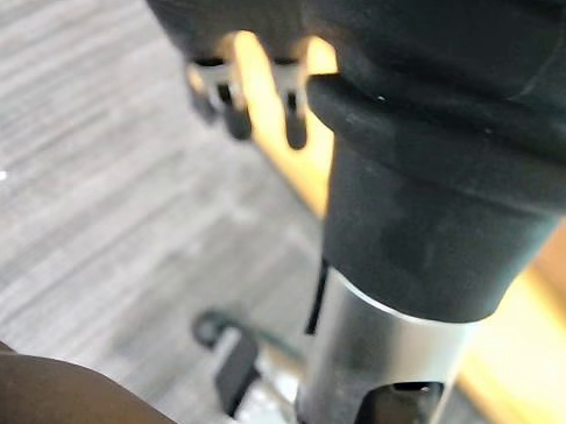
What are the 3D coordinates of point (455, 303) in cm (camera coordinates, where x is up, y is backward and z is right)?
(-2.5, -9.3, 4.7)

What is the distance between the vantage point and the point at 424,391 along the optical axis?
11.0 cm

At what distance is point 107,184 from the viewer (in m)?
0.58

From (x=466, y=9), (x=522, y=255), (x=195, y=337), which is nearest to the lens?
(x=466, y=9)

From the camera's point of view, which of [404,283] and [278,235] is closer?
[404,283]

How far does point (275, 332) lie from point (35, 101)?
1.759ft

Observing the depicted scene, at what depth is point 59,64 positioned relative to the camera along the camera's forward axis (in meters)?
0.63

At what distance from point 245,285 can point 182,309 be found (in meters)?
0.10

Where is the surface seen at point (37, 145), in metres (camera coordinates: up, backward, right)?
(0.105, -0.584, -0.382)

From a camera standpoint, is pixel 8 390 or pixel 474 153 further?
pixel 8 390

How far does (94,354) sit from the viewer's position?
511mm

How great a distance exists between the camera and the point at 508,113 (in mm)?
59

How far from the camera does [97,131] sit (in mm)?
605

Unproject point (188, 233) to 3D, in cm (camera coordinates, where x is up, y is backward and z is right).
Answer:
(-3.5, -57.8, -15.1)

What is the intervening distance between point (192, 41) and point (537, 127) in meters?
0.10

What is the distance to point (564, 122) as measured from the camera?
2.37 inches

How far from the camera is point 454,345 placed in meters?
0.10

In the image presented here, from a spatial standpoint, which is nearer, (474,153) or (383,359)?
(474,153)

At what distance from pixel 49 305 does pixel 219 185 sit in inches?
11.66

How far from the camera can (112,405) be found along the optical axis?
110 mm

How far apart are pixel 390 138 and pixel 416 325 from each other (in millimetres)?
60

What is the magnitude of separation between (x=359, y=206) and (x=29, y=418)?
0.10m

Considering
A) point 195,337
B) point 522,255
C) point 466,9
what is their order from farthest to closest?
point 195,337 > point 522,255 > point 466,9
